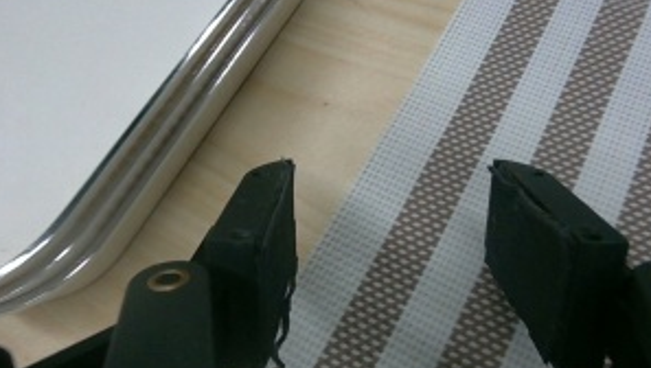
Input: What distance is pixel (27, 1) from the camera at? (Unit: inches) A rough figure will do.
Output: 6 in
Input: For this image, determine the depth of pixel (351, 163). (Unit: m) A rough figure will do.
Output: 0.12 m
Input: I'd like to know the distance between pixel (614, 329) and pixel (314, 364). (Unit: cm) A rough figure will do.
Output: 6 cm
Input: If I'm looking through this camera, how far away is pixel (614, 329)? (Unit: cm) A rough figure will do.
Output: 6 cm
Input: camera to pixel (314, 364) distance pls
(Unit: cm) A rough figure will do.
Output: 10 cm
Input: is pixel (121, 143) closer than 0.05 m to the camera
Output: no
